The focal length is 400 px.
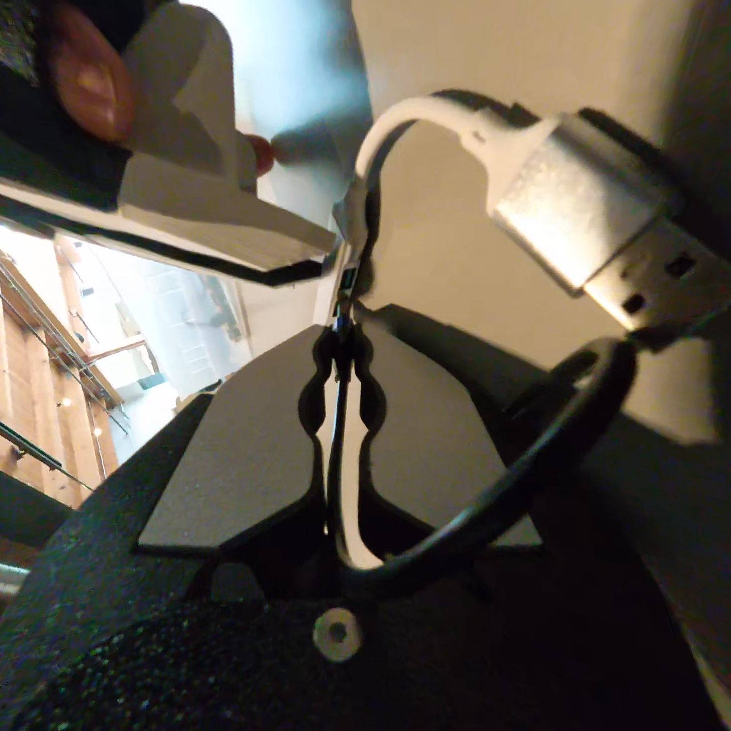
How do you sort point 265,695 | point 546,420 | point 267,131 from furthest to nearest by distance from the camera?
point 267,131 > point 546,420 > point 265,695

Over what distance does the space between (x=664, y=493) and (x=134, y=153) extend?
0.127 m

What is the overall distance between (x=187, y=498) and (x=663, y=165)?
0.085 metres

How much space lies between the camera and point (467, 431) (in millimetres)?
85

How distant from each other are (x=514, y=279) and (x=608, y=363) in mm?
28

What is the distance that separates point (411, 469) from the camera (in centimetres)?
7.6

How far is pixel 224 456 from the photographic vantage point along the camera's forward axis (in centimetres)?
7.6

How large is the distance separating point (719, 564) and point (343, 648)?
0.196ft

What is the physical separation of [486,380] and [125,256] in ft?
1.028

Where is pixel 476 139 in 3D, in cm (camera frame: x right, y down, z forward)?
(1.8, -3.7, 6.6)

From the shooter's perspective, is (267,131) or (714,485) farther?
(267,131)

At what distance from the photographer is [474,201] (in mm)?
82

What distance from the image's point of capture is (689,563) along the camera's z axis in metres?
0.070

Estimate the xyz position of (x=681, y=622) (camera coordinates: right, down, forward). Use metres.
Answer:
(0.056, 0.046, 0.076)

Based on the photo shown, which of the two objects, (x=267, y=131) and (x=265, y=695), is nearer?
(x=265, y=695)

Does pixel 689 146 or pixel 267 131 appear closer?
pixel 689 146

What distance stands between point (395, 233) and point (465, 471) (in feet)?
0.223

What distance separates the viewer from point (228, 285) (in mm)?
412

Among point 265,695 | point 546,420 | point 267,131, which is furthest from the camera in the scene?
point 267,131

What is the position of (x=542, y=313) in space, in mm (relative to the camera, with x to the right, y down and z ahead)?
(33, -10, 77)

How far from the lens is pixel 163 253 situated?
146mm

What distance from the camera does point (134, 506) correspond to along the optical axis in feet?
0.217

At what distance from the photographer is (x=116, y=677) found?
4.4cm
